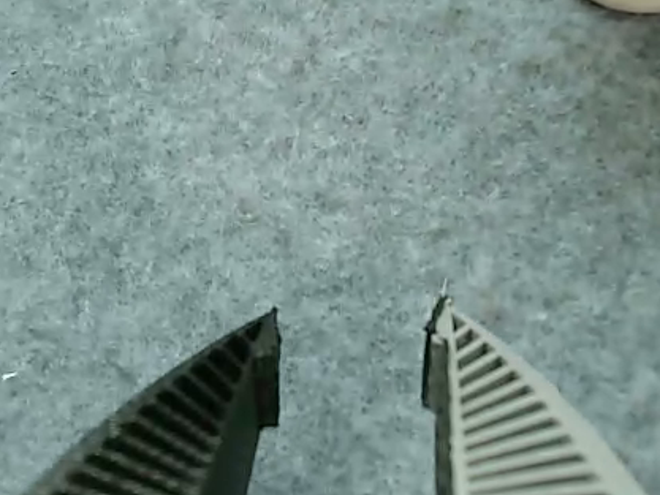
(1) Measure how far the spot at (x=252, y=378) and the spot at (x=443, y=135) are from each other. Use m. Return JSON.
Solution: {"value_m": 0.068}
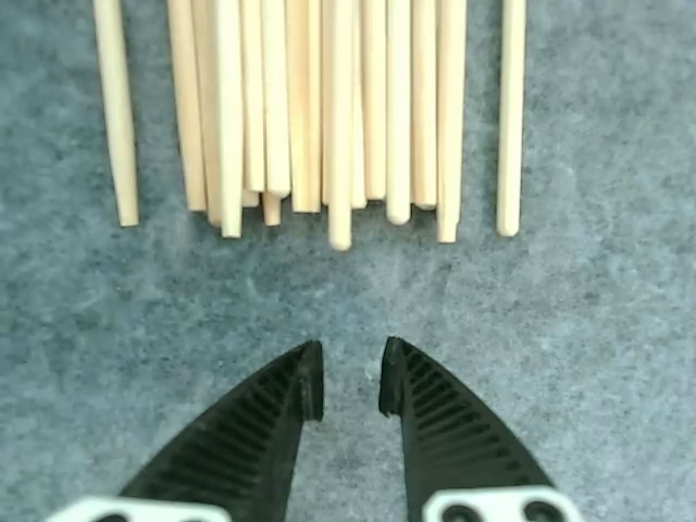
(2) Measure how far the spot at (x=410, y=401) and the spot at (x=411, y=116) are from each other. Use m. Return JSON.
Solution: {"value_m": 0.068}
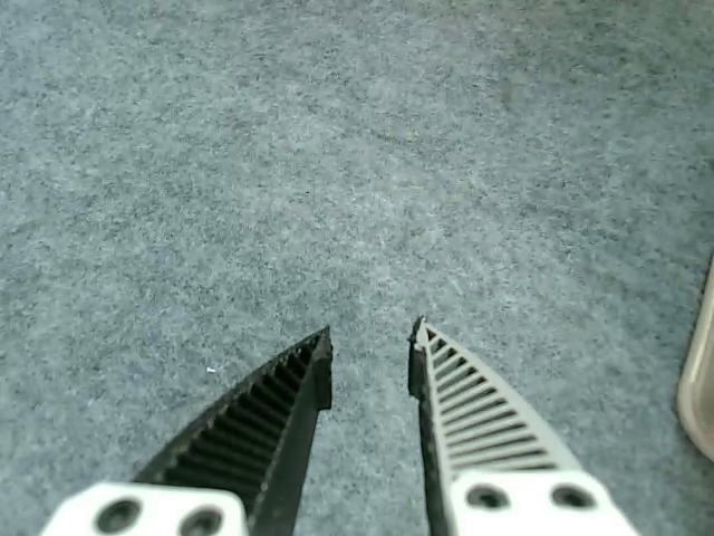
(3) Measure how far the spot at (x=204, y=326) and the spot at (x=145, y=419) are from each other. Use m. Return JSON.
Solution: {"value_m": 0.035}
